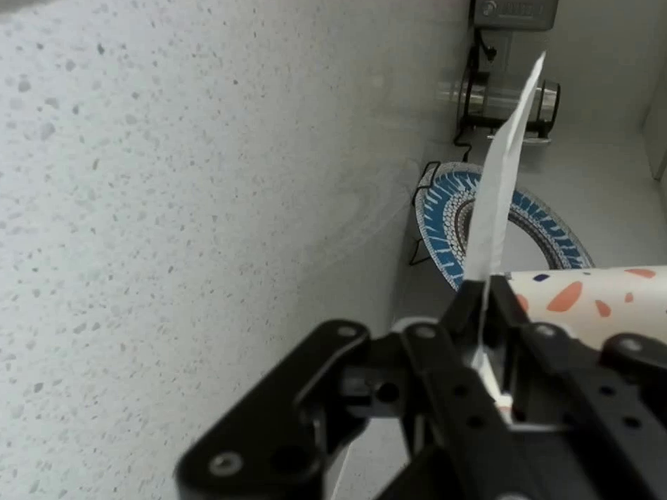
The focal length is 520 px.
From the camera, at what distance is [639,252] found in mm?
1029

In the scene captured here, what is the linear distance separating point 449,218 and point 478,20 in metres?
0.557

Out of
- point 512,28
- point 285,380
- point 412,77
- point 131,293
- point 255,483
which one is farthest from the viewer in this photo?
point 512,28

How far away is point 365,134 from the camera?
513 millimetres

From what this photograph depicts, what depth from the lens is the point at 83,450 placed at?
212 millimetres

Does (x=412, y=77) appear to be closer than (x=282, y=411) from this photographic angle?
No

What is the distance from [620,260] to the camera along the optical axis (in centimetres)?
100.8

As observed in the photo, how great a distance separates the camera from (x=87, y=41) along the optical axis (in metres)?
0.175

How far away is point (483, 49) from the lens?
133.7cm

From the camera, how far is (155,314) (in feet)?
0.786

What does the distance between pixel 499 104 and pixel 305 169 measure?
1.036 meters

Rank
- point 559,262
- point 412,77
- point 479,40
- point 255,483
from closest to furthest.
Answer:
point 255,483
point 412,77
point 559,262
point 479,40

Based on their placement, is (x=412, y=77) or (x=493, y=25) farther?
(x=493, y=25)

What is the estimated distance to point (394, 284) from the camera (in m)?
0.828

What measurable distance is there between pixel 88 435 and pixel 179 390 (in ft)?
0.197

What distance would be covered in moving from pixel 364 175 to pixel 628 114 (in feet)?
3.977

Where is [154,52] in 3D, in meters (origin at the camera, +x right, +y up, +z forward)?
(-0.068, 0.077, 0.207)

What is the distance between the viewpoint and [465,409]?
8.8cm

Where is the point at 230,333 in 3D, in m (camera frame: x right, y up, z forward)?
(-0.060, -0.050, 0.314)

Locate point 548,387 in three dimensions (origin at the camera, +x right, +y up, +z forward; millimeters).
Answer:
(46, -29, 106)

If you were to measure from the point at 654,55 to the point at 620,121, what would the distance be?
0.195 m

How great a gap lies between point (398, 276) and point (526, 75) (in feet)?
2.642

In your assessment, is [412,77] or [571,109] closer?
[412,77]
